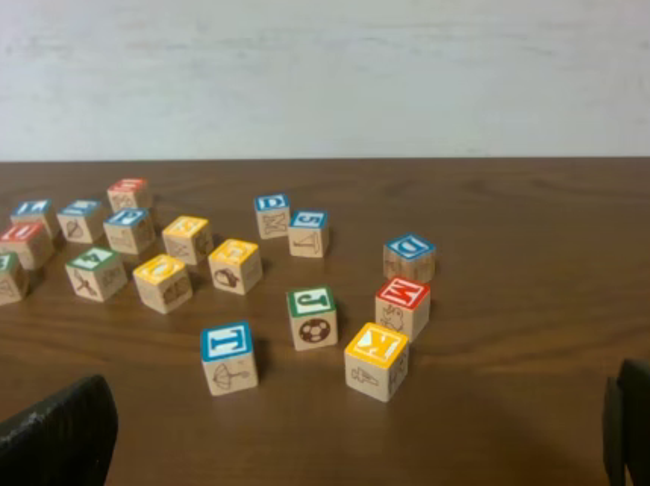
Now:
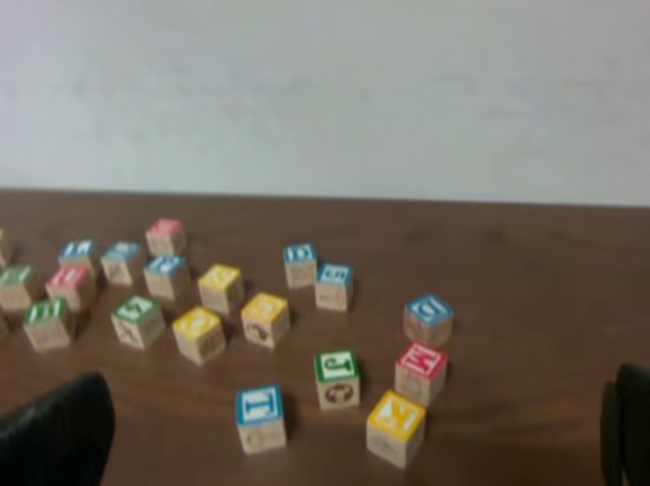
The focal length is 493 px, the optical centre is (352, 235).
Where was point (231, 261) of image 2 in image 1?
[199, 214]
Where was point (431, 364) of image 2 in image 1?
[413, 295]
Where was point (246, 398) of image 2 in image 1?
[211, 336]
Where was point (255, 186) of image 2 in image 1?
[225, 149]
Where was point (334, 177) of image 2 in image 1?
[307, 136]
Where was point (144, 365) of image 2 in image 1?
[104, 317]
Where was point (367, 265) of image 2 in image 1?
[344, 217]
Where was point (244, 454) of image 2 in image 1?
[211, 396]
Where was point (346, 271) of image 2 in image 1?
[321, 216]
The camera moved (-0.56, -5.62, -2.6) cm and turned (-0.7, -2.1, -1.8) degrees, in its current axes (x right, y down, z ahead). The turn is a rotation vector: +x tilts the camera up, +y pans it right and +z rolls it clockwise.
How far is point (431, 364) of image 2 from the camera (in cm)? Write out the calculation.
Same point in image 1: (413, 295)
Lens distortion: small
Without the rotation = (413, 295) rotated by (0.7, 2.1, 1.8) degrees = (430, 291)
Parallax in y = 291 - 364 = -73 px
Pixels from centre = 291 - 235 = 56 px
Depth = (focal length * move down - pixels from centre * move ahead) / parallax = (493 * (-5.62) - 56 * (-2.6)) / (-73) = (-2770.66 - (-145.6)) / (-73) = -2625.06 / (-73) = 36.0 cm
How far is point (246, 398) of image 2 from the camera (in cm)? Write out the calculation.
Same point in image 1: (211, 336)
Lens distortion: small
Without the rotation = (211, 336) rotated by (0.7, 2.1, 1.8) degrees = (228, 325)
Parallax in y = 325 - 398 = -73 px
Pixels from centre = 325 - 235 = 90 px
Depth = (focal length * move down - pixels from centre * move ahead) / parallax = (493 * (-5.62) - 90 * (-2.6)) / (-73) = (-2770.66 - (-234)) / (-73) = -2536.66 / (-73) = 34.7 cm
